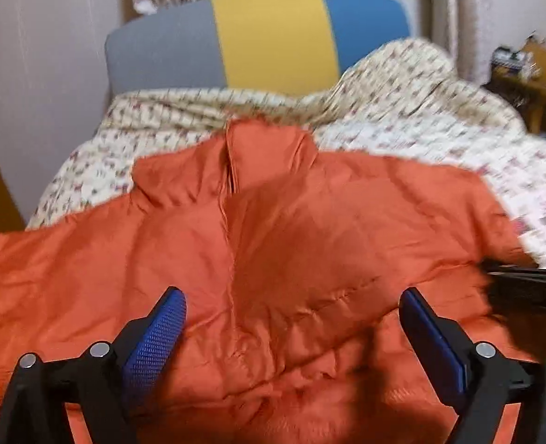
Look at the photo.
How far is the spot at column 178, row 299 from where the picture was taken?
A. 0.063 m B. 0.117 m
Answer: B. 0.117 m
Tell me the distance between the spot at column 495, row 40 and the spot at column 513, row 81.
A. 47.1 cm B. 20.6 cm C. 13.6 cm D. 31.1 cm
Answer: A. 47.1 cm
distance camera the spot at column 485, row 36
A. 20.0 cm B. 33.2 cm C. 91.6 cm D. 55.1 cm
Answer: C. 91.6 cm
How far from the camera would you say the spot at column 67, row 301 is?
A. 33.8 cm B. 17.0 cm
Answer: B. 17.0 cm
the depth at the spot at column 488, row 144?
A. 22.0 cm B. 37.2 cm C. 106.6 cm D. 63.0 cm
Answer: B. 37.2 cm
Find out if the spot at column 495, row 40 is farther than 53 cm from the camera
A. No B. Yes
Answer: B. Yes
